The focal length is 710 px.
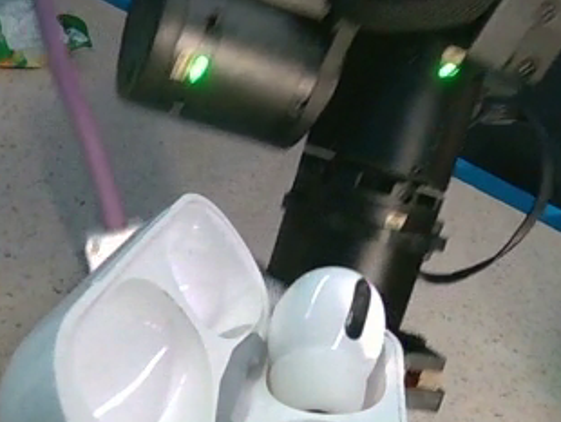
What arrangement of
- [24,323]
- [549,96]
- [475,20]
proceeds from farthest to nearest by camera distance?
[549,96], [24,323], [475,20]

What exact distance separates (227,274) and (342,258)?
15.8cm

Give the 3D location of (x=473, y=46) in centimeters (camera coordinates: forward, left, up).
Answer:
(21.7, -5.8, 4.9)

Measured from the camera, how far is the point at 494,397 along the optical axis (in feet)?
1.45

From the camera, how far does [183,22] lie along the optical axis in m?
0.21

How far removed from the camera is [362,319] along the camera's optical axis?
85 mm

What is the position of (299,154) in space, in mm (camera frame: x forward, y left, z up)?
(619, -17, 47)

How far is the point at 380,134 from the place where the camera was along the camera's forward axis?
24.3cm

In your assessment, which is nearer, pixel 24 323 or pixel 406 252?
pixel 406 252

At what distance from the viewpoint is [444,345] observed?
0.47 metres

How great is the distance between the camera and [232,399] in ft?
0.25

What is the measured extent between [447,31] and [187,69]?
0.08 meters

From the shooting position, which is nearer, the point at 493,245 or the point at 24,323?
the point at 24,323

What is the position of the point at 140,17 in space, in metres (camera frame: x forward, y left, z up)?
(0.231, 0.044, 0.060)

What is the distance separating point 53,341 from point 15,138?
1.539 feet

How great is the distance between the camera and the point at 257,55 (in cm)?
21.9

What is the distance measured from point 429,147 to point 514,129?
52.5 cm

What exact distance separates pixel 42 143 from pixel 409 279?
1.077ft

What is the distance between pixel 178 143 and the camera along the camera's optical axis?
56.3cm

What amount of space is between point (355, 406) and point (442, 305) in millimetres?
441

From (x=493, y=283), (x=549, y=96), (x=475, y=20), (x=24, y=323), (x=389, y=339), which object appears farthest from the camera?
(x=549, y=96)

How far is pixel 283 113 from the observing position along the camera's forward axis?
0.751ft

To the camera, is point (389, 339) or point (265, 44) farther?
point (265, 44)
